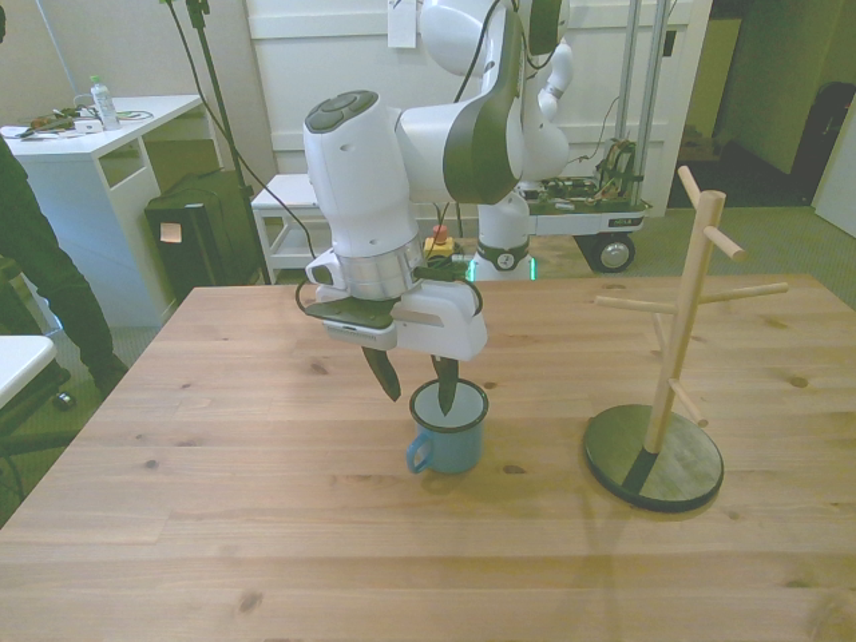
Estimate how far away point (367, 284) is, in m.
0.502
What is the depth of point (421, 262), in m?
0.520
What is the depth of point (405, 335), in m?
0.554
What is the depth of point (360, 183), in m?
0.445
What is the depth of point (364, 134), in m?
0.431
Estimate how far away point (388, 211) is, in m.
0.468
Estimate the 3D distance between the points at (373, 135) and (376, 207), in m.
0.060
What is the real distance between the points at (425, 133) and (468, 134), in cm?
4.5
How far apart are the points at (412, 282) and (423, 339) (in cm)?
6.5
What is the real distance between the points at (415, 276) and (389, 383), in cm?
19.1
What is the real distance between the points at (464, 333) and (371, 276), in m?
0.106
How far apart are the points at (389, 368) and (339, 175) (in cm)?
27.7
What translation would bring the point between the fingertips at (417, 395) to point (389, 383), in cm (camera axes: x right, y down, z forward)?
-3.6, -1.3, 1.4
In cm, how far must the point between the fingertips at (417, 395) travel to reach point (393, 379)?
4.1
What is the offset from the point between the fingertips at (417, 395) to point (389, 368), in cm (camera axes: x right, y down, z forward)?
-3.5, -3.2, 0.9
